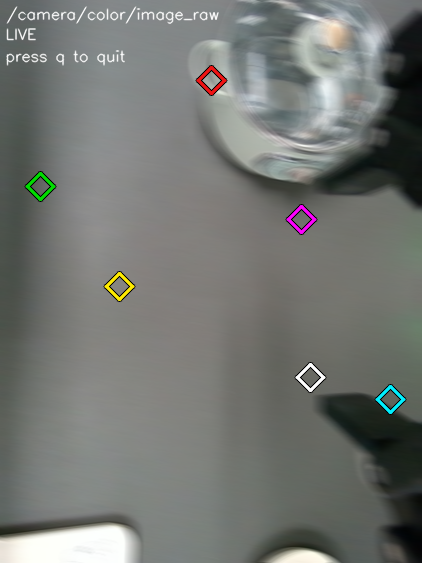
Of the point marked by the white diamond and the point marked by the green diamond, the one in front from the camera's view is the point marked by the green diamond.
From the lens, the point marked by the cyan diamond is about 63.6 cm away.
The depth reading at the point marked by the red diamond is 52.3 cm.
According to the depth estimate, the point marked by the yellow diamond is 53.0 cm from the camera.
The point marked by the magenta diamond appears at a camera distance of 59.5 cm.
